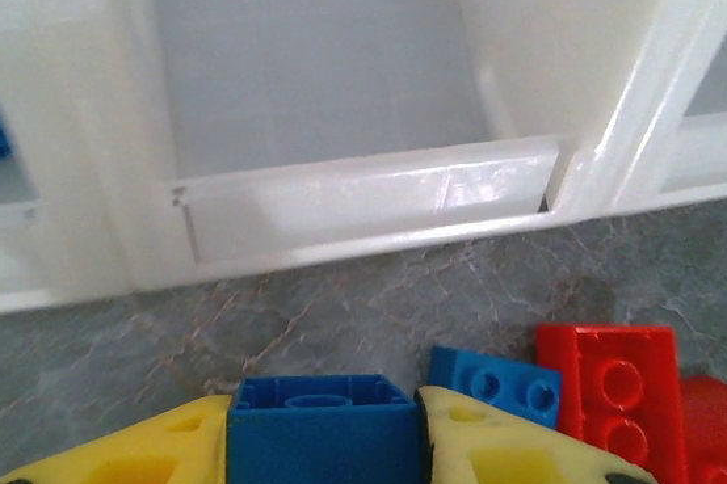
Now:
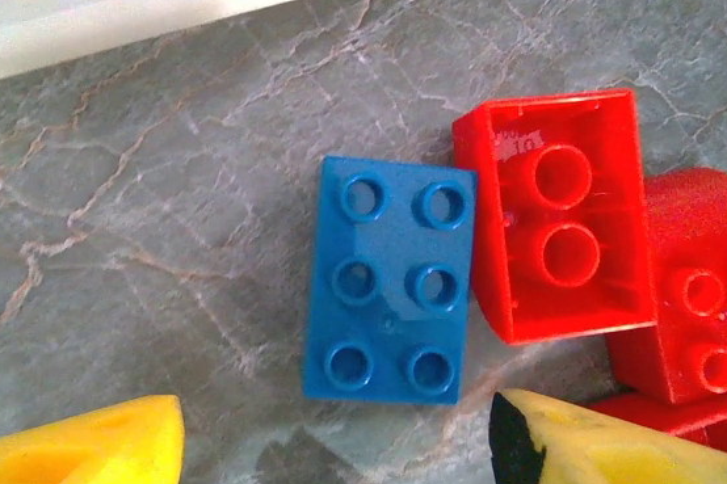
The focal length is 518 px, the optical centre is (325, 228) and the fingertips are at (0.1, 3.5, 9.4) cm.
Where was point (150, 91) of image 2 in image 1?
[317, 273]
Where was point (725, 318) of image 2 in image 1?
out of view
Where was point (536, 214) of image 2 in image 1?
[602, 408]
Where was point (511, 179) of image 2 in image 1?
[585, 380]
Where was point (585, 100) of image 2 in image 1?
[640, 332]
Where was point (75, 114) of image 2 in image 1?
[260, 284]
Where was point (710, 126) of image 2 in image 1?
[718, 345]
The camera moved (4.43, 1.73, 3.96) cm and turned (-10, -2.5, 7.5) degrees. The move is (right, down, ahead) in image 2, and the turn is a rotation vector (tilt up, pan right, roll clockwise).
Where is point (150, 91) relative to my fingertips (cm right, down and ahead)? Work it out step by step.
Same point in image 1: (317, 273)
Lens distortion: small
Corrected for the turn = (317, 273) rotated by (10, 2.5, -7.5) degrees = (340, 182)
Shift in x = 340 - 150 = 190 px
Pixels from centre = 340 - 325 = 15 px
Depth = (focal length · move right - pixels from centre · move ahead) / shift = (518 · 4.43 - 15 · 3.96) / 190 = (2294.74 - 59.4) / 190 = 2235.34 / 190 = 11.8 cm
Right of the camera = (x - centre x) · depth / focal length = (150 - 325) · 11.8 / 518 = -4.0 cm
Down from the camera = (y - centre y) · depth / focal length = (91 - 228) · 11.8 / 518 = -3.1 cm
Offset = (right, down, depth) - fingertips = (-4.0, -3.1, 11.8) - (0.1, 3.5, 9.4) = (-4.1, -6.6, 2.4) cm
Between the fingers? no
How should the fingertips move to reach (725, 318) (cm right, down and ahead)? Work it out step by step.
Same point in image 1: out of view, so can't triangulate
Depth by eye ≈ 10.7 cm
Right of the camera = (x - centre x) · depth / focal length = (725 - 325) · 10.7 / 518 = 8.3 cm
Down from the camera = (y - centre y) · depth / focal length = (318 - 228) · 10.7 / 518 = 1.9 cm
Offset = (right, down, depth) - fingertips = (8.3, 1.9, 10.7) - (0.1, 3.5, 9.4) = (8.2, -1.6, 1.3) cm
Between the fingers? no
